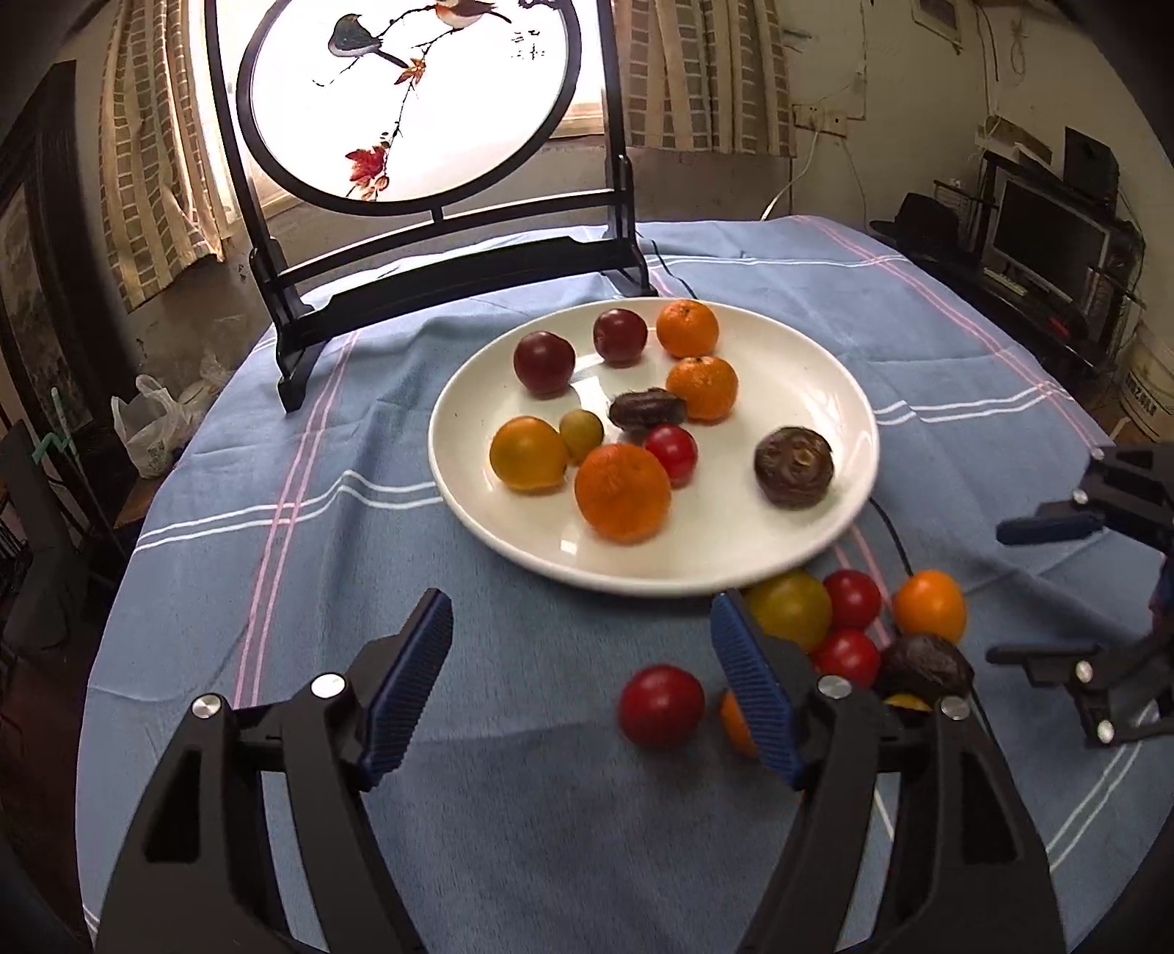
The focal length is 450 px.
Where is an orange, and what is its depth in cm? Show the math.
Location: (621, 485)
Edges: (606, 445), (641, 540)
Size in pixels = √((641 - 606)² + (540 - 445)²) = 101 px
Physical size ≈ 4.5 cm
Depth = focal length · physical size / size in pixels = 450 · 4.5 / 101 = 20.0 cm
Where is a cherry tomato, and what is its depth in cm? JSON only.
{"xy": [662, 704], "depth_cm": 14.0}
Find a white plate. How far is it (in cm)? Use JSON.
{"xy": [723, 538], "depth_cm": 20.5}
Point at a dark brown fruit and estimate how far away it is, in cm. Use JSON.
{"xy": [792, 459], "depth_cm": 20.3}
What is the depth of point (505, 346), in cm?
30.7
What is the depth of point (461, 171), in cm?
31.6
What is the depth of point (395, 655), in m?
0.084
